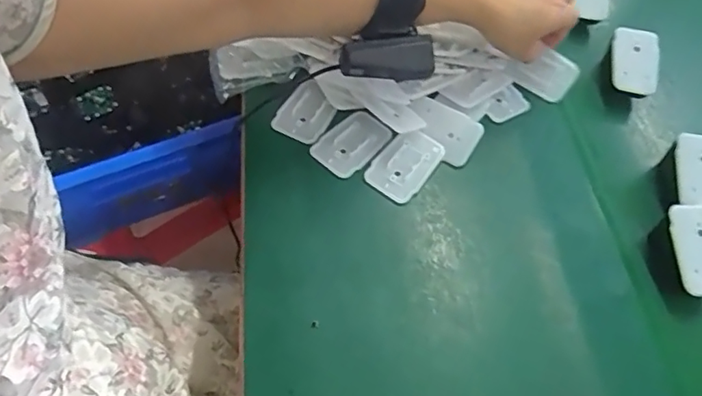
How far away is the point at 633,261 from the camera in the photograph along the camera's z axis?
421mm

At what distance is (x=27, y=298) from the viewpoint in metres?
0.249

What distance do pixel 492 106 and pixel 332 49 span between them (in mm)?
157

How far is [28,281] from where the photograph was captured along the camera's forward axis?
0.807 ft

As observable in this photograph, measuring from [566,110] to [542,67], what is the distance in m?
0.048

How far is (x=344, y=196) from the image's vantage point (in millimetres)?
429

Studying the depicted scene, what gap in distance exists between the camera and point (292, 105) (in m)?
0.462

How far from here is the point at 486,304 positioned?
1.267 ft

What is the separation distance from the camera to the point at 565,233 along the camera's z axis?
424mm

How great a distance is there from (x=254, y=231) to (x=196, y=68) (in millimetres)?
370

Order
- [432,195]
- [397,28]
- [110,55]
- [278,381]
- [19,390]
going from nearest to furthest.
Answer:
[19,390] < [110,55] < [278,381] < [397,28] < [432,195]

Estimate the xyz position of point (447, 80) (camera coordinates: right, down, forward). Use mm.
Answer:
(87, -107, 475)

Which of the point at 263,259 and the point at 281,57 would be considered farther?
the point at 281,57

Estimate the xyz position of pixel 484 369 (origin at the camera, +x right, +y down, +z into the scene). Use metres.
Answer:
(0.093, 0.119, 0.362)

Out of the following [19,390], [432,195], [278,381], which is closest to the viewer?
[19,390]

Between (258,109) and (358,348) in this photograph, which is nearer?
(358,348)

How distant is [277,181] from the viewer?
42.9 cm

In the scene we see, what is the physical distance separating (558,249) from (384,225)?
0.460ft

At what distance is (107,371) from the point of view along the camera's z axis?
0.361 m

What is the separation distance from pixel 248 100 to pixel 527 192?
10.14 inches

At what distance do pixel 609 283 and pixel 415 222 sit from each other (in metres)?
0.155

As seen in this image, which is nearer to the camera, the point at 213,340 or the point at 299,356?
the point at 299,356

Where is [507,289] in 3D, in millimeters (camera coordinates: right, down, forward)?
(117, 69, 392)
